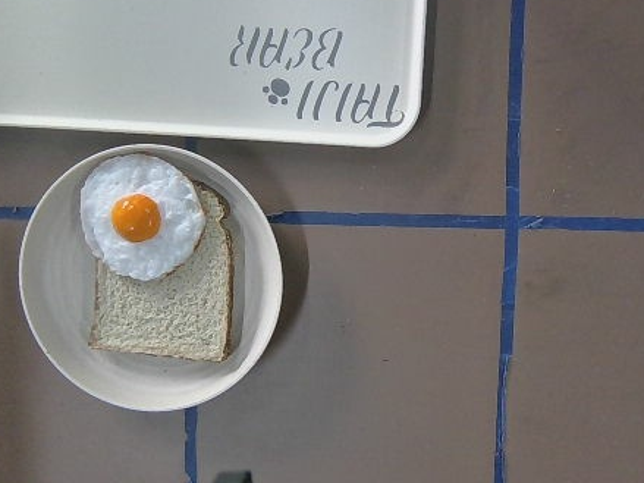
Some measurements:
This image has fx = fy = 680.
If the egg seen at (141,207) were used as a stand-in for the size of the plate seen at (56,262), would that overestimate or underestimate the size of the plate seen at (56,262)?
=> Underestimate.
Suppose the lens faces north horizontally: is the egg seen at (141,207) more to the west or east of the image centre?
=> West.
